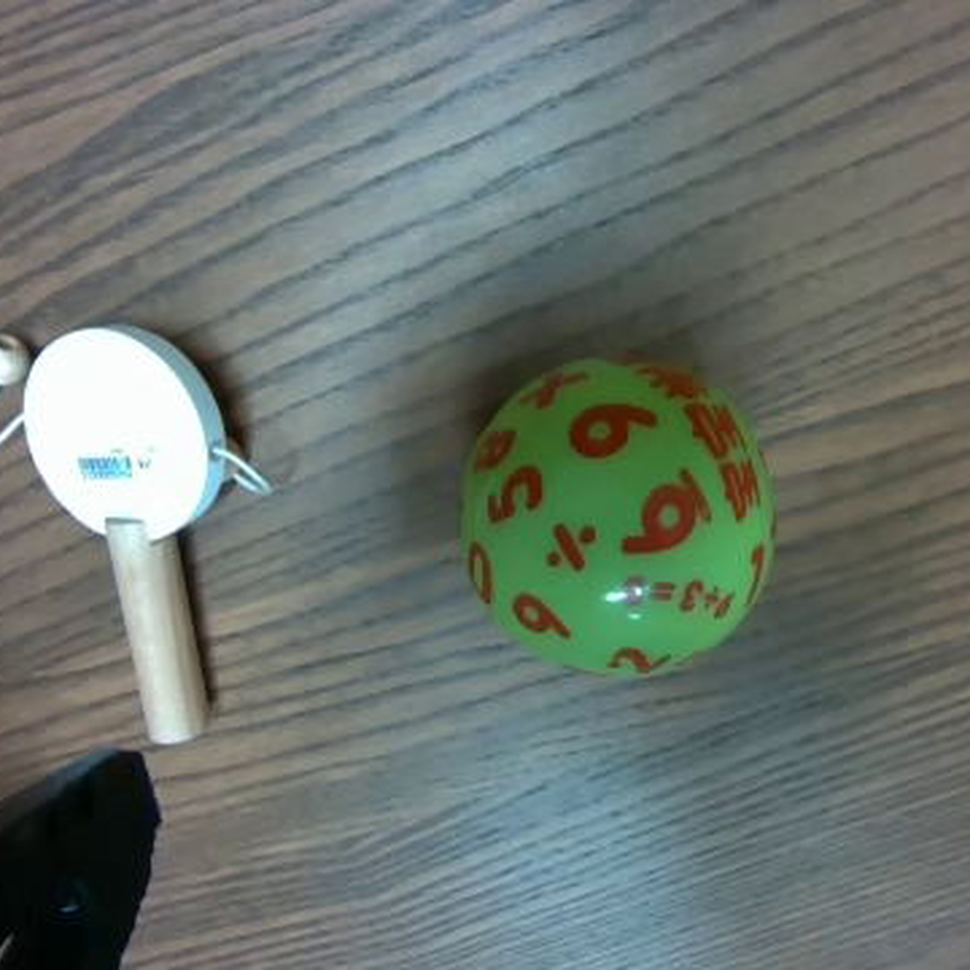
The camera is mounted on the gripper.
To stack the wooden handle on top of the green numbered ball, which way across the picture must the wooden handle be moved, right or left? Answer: right
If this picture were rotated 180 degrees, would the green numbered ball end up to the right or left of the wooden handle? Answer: left
